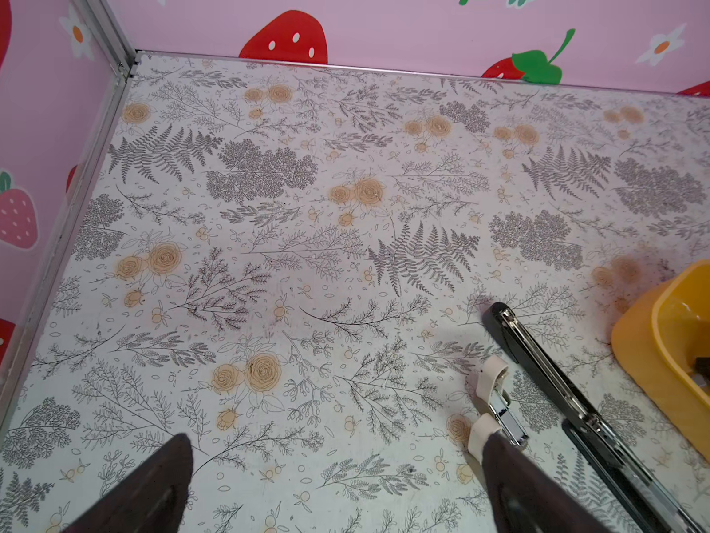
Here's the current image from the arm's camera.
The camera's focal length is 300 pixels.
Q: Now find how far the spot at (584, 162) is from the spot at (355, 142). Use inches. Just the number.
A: 14.5
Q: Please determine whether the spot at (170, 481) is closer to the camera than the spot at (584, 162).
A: Yes
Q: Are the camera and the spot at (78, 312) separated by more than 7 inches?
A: Yes
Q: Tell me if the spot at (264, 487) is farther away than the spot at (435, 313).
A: No
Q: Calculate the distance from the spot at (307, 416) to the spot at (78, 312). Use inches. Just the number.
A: 11.2
